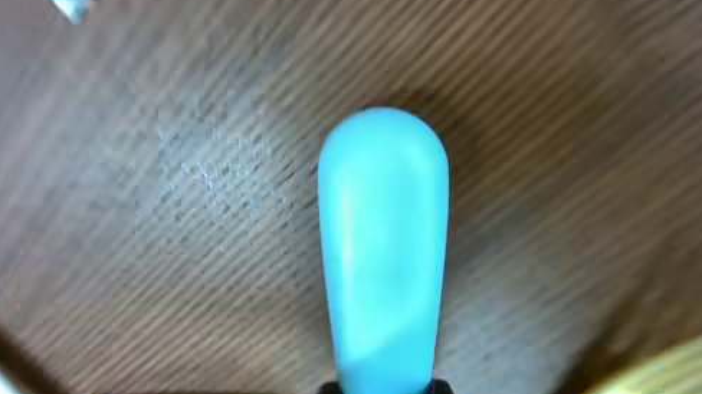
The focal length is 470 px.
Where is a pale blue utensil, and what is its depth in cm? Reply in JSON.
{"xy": [383, 164], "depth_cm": 6.8}
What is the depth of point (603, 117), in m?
0.08
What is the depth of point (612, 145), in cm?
8.0
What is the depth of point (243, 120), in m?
0.08
